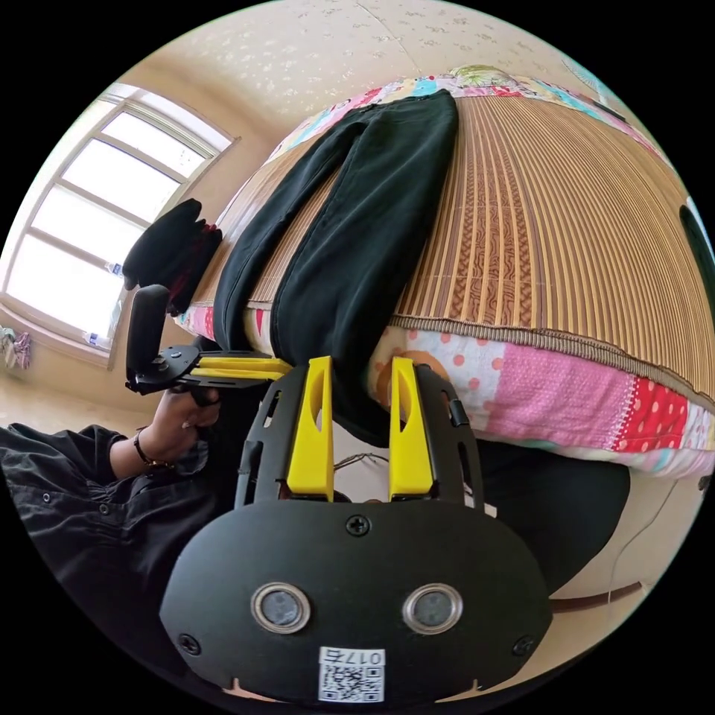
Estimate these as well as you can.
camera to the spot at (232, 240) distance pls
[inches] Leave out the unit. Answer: 20.3
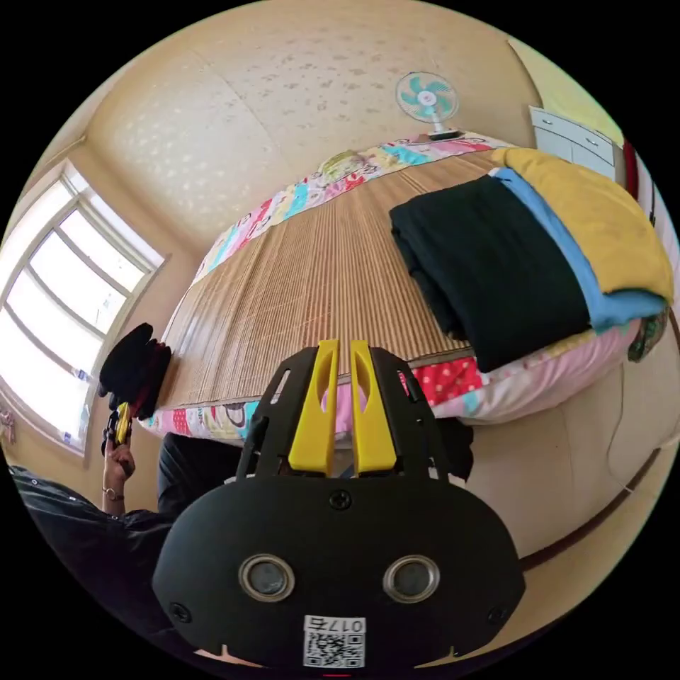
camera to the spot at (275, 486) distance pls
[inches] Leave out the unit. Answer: 1.8
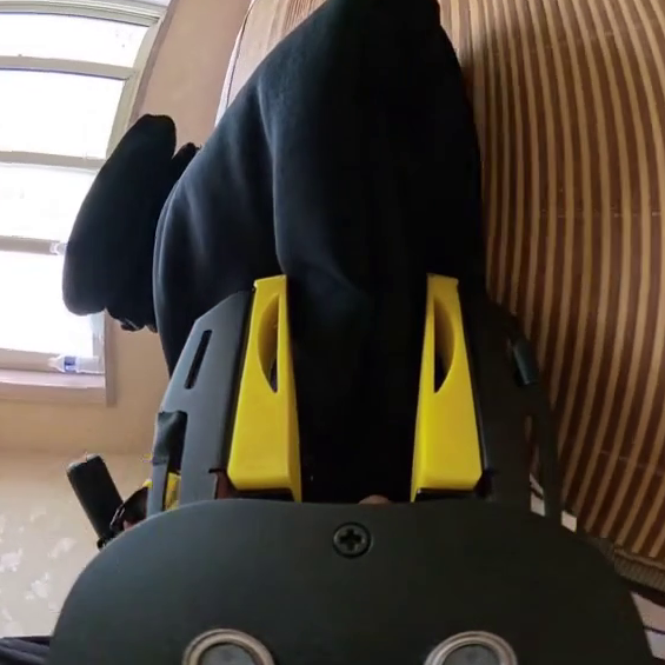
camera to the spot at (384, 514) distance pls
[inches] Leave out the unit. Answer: 2.0
